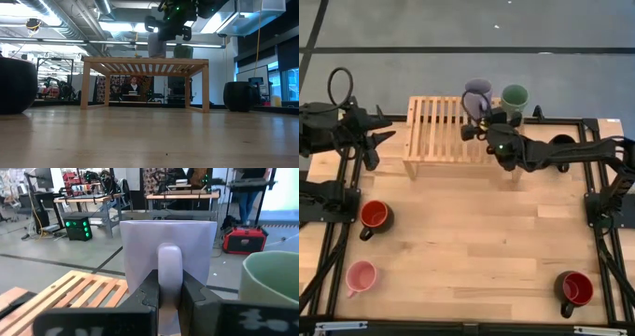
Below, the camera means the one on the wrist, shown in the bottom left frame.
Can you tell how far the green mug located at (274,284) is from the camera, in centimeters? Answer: The depth is 16.5cm.
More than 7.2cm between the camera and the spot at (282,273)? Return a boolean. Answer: true
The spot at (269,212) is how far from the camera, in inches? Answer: That's 157.6in.
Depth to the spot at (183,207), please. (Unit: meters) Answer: Approximately 2.913m.
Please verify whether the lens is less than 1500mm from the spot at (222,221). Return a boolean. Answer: false
